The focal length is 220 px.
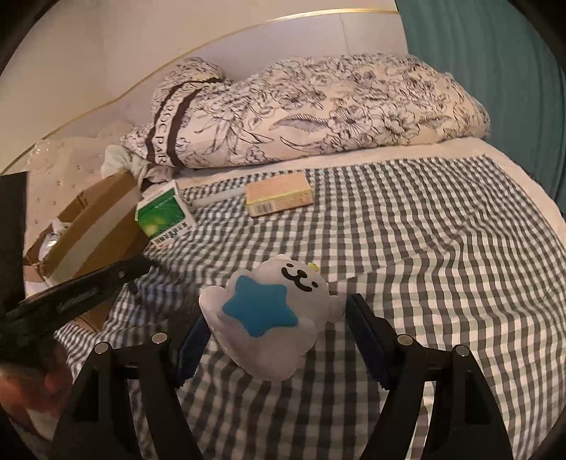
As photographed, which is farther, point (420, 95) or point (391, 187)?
point (420, 95)

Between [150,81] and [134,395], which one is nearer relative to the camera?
[134,395]

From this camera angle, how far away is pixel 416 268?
0.647ft

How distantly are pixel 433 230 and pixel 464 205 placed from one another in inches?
3.63

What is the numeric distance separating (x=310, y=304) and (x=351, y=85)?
2.032ft

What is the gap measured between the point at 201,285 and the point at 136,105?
1.773 metres

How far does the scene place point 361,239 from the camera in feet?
0.867

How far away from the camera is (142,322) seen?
0.233 metres

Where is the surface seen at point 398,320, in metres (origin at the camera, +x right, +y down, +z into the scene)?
(0.105, 0.075, 0.168)

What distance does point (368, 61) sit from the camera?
53.5 centimetres

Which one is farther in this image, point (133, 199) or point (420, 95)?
point (420, 95)

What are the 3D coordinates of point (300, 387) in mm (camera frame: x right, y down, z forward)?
(14, 123, 149)

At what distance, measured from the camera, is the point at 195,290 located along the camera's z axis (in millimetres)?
256

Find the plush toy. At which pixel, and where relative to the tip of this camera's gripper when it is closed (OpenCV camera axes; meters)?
[269, 311], offset (-0.006, -0.009, -0.050)

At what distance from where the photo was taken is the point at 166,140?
508 mm

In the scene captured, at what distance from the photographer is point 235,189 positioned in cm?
44.3

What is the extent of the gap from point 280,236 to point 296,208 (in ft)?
0.222

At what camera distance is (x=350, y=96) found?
0.446 metres
